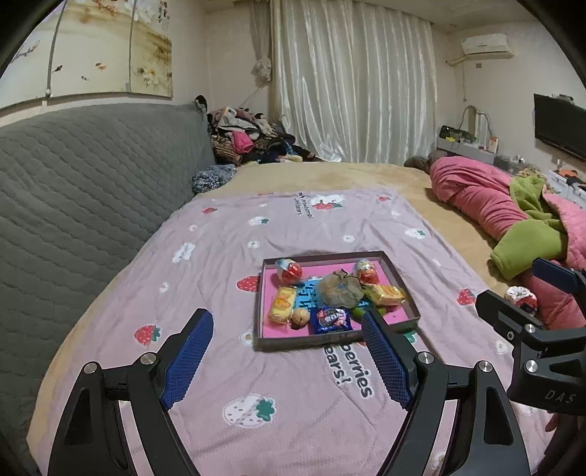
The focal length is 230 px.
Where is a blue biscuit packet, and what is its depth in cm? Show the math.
Position in the image: (324, 319)
Opposite edges: (309, 321), (350, 316)
Span in pixels = sqrt((350 - 309)^2 + (321 - 316)^2) = 41 px
True span: about 7.5 cm
Depth = focal length * true span / span in pixels = 230 * 7.5 / 41 = 42.1 cm
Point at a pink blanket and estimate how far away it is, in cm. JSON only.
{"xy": [473, 185], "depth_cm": 69.7}
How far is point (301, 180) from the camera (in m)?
1.201
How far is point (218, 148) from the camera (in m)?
1.597
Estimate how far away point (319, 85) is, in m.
2.010
